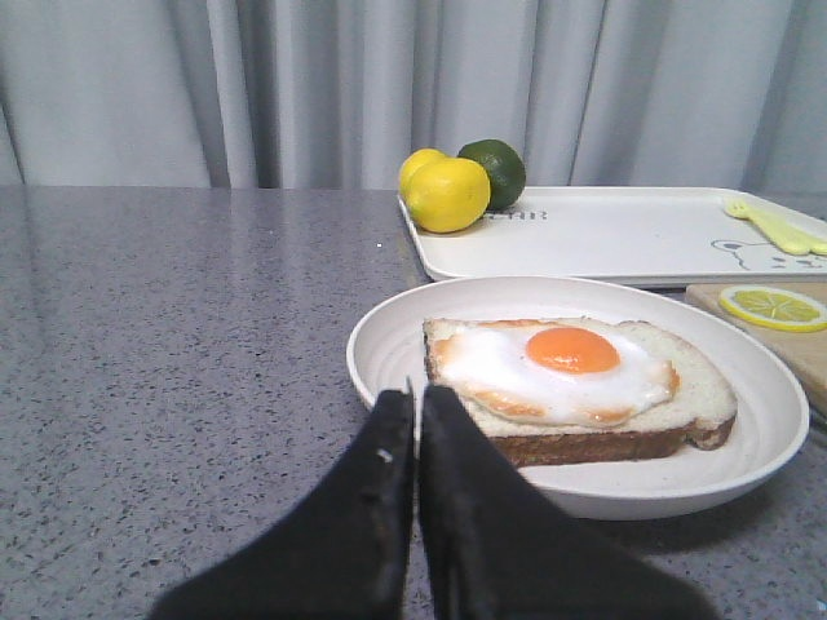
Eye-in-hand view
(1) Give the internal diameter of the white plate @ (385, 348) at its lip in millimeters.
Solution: 193
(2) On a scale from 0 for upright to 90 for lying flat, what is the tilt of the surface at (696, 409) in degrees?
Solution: 87
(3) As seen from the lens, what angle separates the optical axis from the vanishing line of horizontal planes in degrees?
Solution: 24
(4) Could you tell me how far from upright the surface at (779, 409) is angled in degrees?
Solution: 31
